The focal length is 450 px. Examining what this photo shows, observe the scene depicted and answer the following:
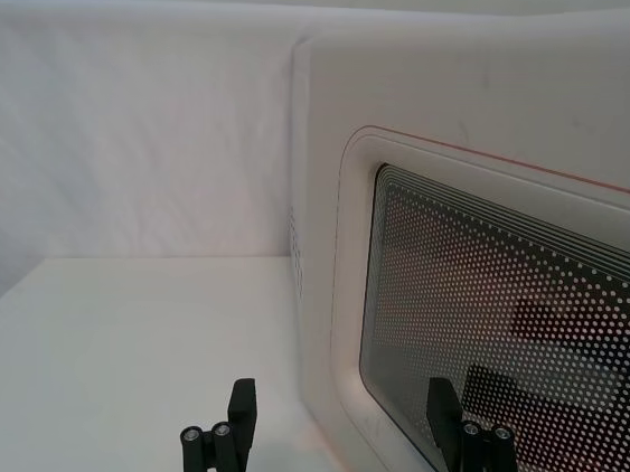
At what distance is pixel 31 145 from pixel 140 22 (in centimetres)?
18.7

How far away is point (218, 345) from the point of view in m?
0.412

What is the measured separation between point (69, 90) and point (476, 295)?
48.8cm

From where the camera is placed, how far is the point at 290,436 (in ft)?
1.056

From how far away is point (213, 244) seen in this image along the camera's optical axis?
567 millimetres

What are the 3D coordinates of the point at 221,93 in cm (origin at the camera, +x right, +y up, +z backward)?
(-10.4, 15.8, -49.4)

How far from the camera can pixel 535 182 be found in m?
0.124

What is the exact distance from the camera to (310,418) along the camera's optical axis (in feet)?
1.106

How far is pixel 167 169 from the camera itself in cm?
52.4

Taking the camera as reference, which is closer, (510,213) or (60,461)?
(510,213)

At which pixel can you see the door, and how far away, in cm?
(492,320), 15.8 cm

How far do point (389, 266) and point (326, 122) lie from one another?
0.081 metres

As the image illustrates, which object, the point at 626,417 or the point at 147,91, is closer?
the point at 626,417

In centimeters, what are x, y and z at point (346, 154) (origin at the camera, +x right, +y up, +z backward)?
(1.5, 4.0, -22.0)

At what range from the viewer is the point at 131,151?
0.512 metres

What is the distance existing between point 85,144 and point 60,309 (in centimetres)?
18.7

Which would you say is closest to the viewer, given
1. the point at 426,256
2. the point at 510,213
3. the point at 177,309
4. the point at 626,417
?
the point at 626,417

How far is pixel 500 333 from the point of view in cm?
15.5
